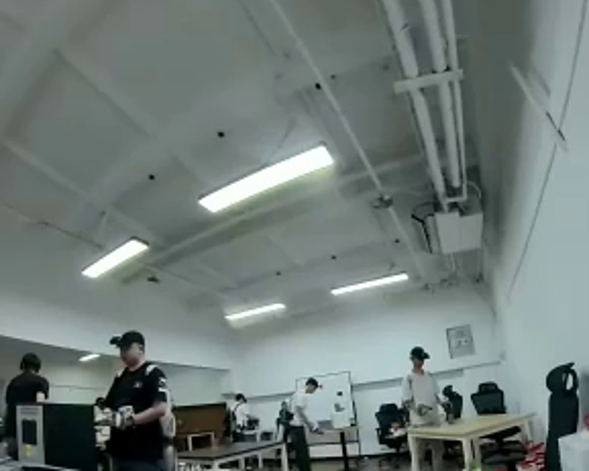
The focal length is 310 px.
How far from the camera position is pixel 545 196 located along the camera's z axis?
1.459m

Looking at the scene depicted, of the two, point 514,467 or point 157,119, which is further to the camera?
point 157,119

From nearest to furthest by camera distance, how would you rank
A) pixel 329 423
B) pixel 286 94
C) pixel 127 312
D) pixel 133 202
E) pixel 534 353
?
pixel 534 353 → pixel 286 94 → pixel 133 202 → pixel 329 423 → pixel 127 312

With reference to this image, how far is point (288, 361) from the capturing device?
20.515 ft

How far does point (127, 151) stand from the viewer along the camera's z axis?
138.29 inches

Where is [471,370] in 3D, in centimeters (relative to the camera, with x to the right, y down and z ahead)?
(310.0, 231.1, 443.5)

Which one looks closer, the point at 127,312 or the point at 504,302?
the point at 504,302

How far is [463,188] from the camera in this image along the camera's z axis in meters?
2.565

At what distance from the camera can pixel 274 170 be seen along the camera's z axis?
8.344ft

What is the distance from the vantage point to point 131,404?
2.013m

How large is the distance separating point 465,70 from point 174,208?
3753mm

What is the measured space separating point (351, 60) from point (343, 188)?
154.4 cm

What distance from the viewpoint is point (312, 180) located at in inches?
146.82

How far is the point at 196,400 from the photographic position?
6308mm

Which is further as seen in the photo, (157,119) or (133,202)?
(133,202)

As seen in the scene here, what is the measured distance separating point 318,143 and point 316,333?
15.535 feet

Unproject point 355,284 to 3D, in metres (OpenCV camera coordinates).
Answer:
(0.923, 0.735, 4.653)

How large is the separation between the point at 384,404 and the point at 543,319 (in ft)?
13.335

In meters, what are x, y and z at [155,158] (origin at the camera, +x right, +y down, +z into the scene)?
(-1.566, -0.902, 3.621)

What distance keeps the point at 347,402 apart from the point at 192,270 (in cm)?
373.0

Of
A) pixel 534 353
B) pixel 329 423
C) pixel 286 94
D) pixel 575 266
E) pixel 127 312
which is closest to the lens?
pixel 575 266

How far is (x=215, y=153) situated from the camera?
358.2cm

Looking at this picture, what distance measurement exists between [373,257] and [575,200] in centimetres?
409.3
